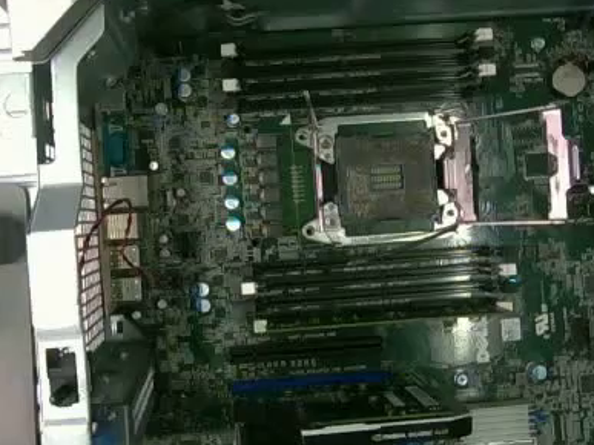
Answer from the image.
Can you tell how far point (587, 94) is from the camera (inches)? 15.0
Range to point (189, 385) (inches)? 13.9
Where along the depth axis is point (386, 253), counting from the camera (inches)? 14.4
